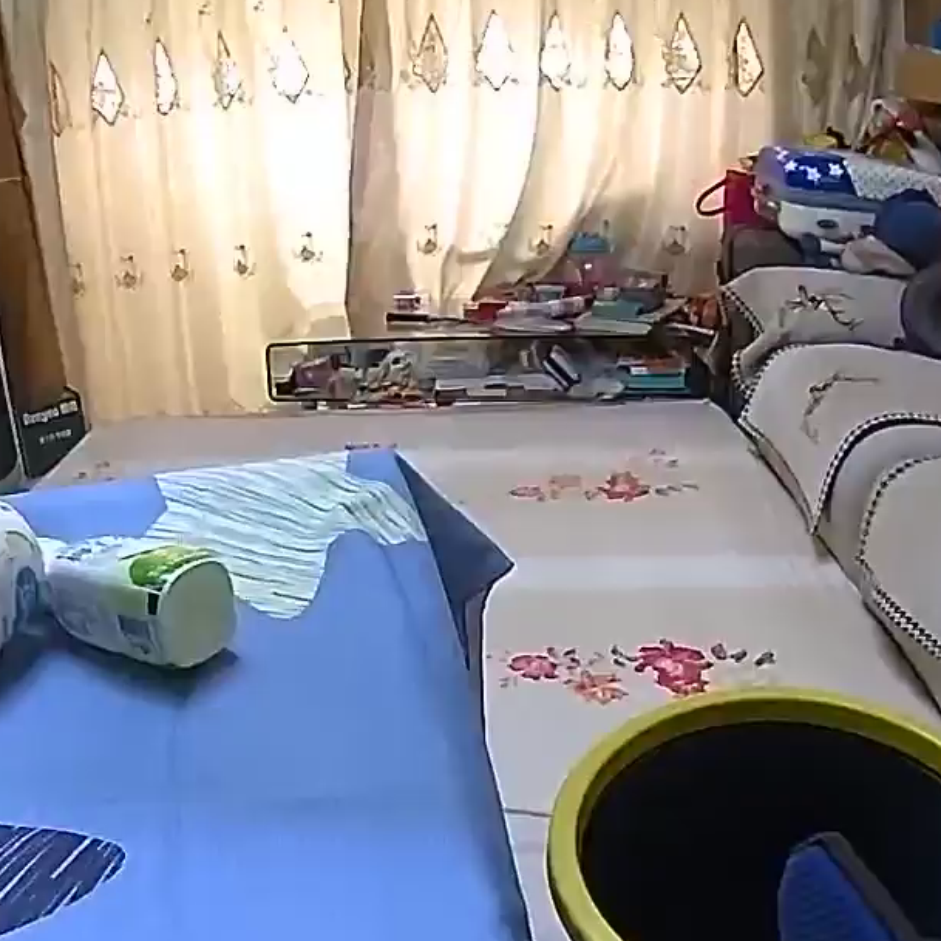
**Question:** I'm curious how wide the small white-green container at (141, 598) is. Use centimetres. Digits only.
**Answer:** 5.8

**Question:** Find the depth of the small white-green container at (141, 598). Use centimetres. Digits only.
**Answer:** 43.4

